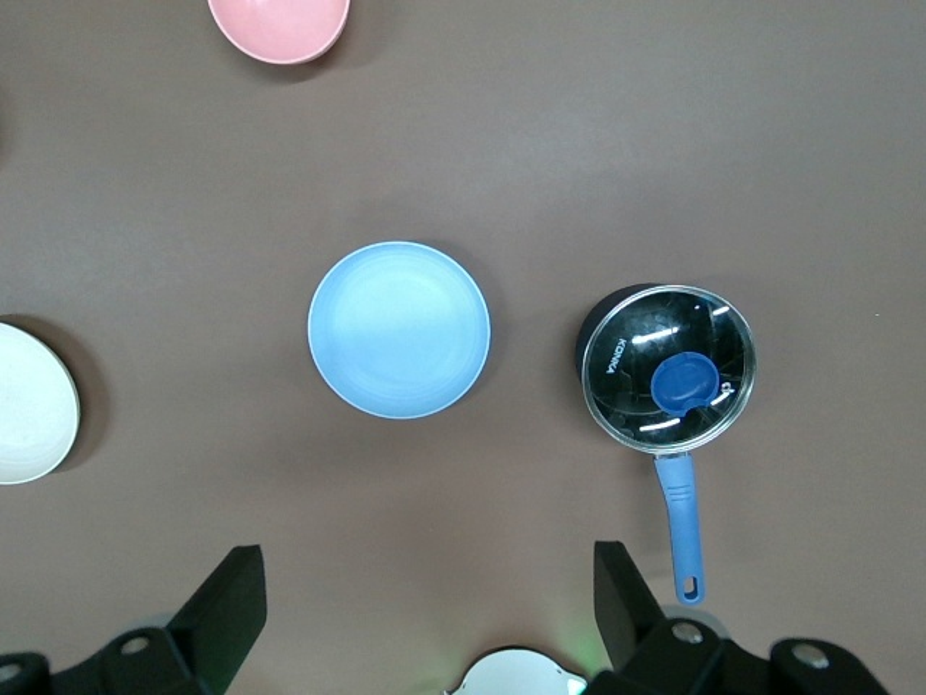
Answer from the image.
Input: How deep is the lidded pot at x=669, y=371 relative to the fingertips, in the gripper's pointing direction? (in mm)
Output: about 336 millimetres
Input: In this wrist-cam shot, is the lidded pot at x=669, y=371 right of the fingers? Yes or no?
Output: yes
